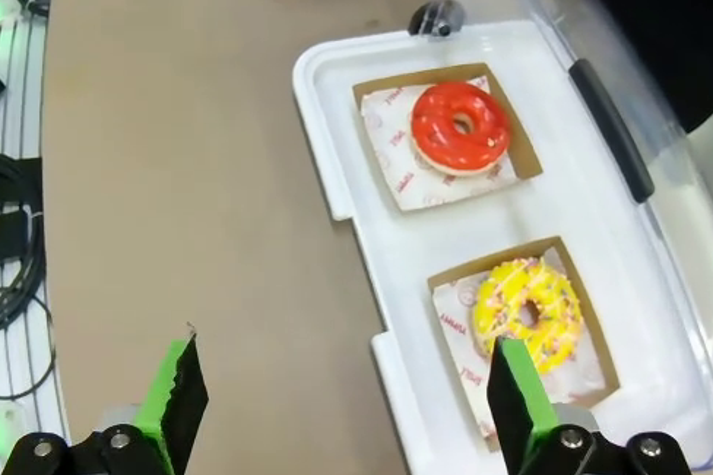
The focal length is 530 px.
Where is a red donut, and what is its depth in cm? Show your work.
Position in the image: (459, 127)
Edges: (424, 93), (494, 163)
Size in pixels = sqrt((494 - 424)^2 + (163 - 93)^2) = 99 px
Actual size: about 8.9 cm
Depth = focal length * actual size / size in pixels = 530 * 8.9 / 99 = 47.6 cm
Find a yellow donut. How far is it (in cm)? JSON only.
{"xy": [525, 284], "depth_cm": 39.7}
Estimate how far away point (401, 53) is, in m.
0.507
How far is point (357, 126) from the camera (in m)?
0.481
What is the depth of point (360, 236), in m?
0.422
